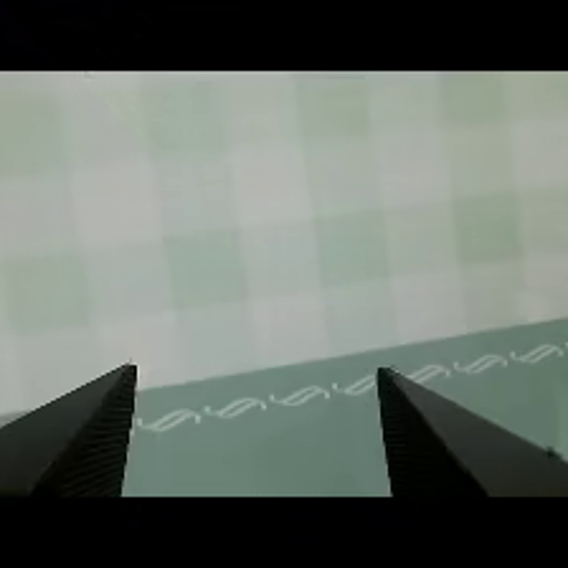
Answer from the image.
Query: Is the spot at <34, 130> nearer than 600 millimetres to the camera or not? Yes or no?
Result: Yes.
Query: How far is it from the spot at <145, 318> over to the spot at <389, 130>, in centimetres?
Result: 16.3 centimetres.
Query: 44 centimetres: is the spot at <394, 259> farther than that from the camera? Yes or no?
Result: No.
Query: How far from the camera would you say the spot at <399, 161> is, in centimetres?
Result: 33.0 centimetres.
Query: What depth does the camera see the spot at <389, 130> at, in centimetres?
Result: 32.8 centimetres.
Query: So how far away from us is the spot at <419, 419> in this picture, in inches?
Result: 3.8 inches.
